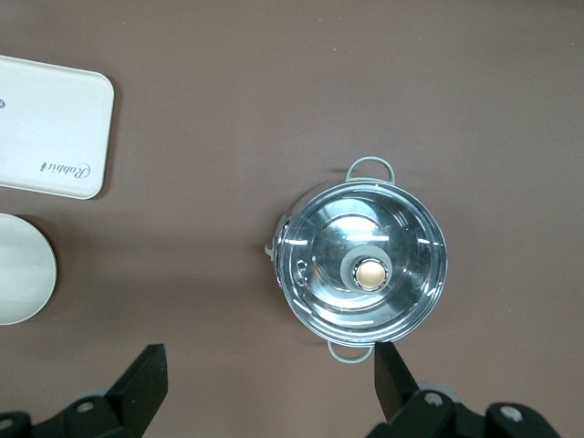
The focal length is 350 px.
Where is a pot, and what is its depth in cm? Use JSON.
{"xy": [363, 273], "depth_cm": 45.6}
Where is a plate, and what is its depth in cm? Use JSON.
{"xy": [23, 269], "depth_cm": 63.0}
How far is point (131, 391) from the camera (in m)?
0.117
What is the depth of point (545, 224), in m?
0.632
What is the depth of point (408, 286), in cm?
56.6
